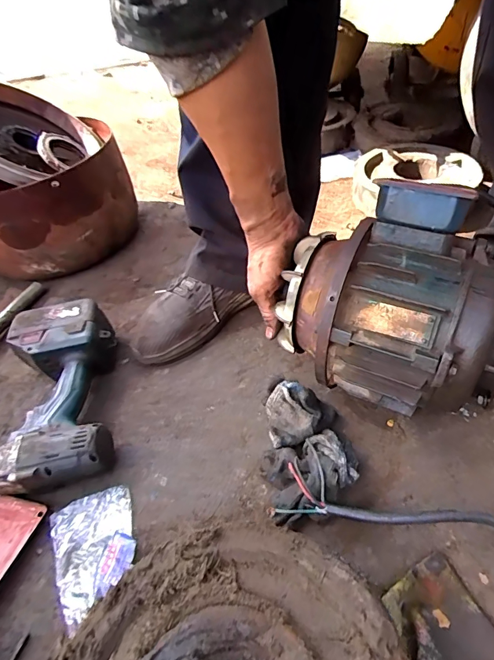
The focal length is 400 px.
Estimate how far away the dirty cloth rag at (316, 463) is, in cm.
43.4
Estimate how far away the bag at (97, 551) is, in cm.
39.4
